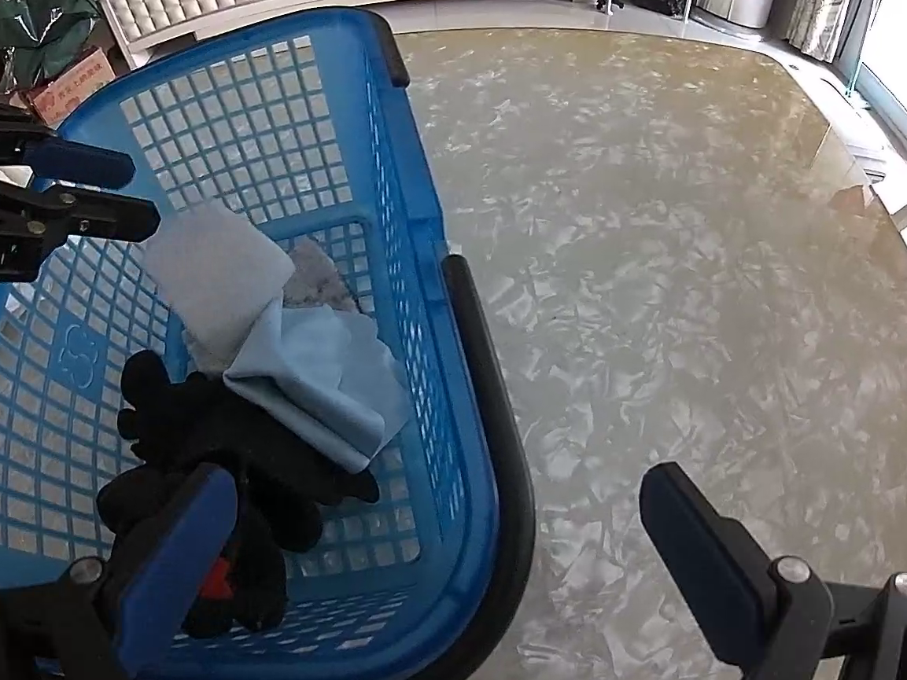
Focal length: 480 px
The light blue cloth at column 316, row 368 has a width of 3.2 in.
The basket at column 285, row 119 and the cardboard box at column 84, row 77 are 65.6 in apart.
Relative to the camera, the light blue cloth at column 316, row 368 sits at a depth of 7.9 in.
